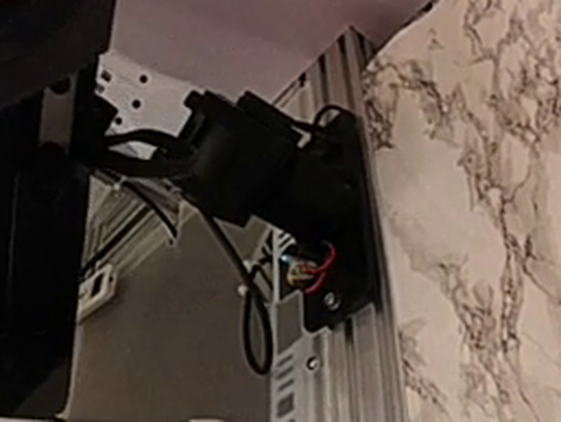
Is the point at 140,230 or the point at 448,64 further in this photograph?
the point at 140,230

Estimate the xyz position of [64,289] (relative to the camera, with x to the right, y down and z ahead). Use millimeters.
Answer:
(-59, 22, 202)

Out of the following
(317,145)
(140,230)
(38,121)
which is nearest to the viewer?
(38,121)

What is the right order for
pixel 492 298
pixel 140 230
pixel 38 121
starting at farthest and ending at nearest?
pixel 140 230 → pixel 492 298 → pixel 38 121

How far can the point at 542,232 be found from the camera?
0.421 m

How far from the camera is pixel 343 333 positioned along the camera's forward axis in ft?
1.726

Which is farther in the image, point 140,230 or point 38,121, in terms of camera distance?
point 140,230

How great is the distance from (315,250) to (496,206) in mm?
159

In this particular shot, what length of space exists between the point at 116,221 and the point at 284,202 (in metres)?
0.521

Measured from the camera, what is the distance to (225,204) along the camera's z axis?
0.520 m

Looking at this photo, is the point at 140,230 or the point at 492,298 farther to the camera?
the point at 140,230

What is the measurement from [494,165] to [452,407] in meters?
0.160

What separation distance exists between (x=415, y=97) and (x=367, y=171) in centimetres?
7.0

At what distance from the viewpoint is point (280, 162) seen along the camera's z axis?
536 millimetres

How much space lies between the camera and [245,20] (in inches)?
27.82

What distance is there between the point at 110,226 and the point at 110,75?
55.7cm

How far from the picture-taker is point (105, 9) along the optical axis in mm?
166

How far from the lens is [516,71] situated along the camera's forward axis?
0.501 meters

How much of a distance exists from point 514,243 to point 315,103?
0.320 m

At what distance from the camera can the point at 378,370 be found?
48.0 centimetres

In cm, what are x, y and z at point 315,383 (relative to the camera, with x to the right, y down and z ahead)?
(2.6, 12.2, 52.4)

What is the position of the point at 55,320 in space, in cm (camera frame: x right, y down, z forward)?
(-6.3, 3.1, 20.5)

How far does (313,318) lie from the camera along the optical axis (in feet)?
1.792
